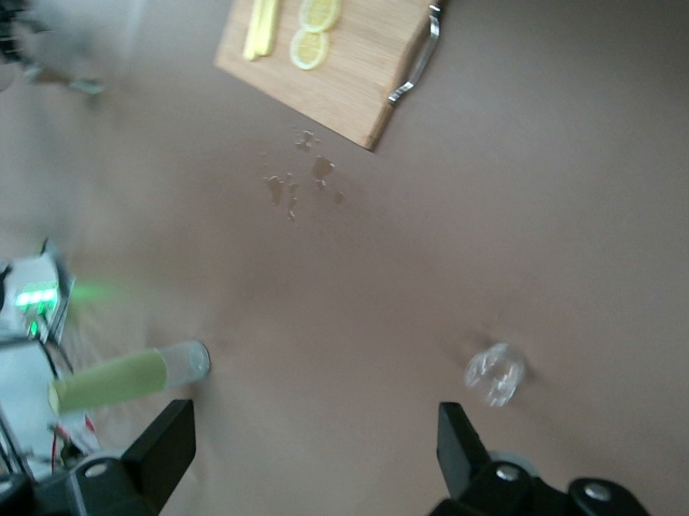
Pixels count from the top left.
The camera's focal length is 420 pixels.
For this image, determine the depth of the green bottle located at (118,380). 62 centimetres
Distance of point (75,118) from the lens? 101 centimetres
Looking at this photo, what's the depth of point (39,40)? 111 centimetres
